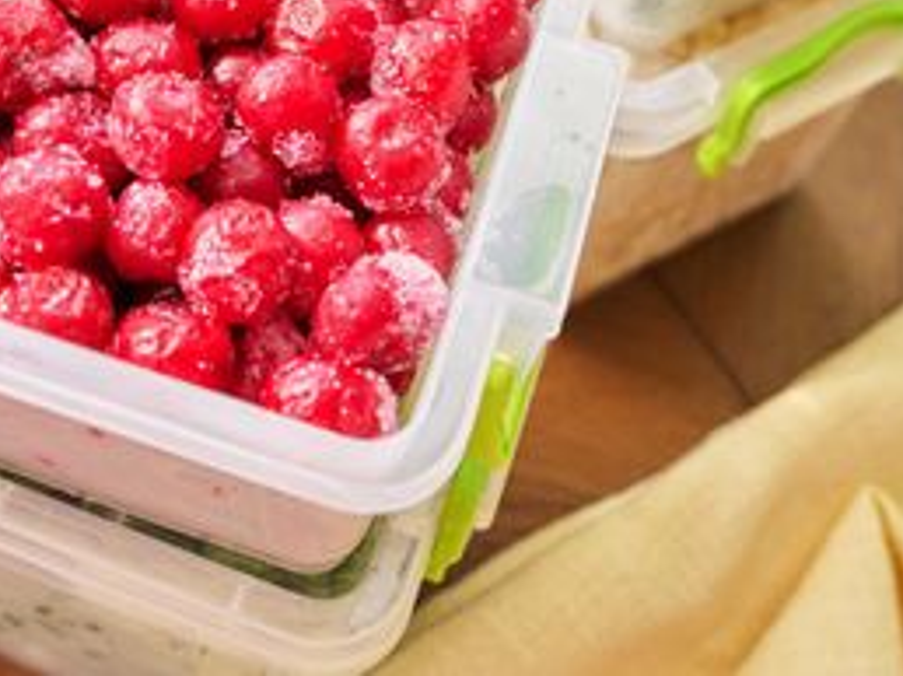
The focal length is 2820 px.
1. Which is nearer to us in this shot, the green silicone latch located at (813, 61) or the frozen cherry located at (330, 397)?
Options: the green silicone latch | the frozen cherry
the frozen cherry
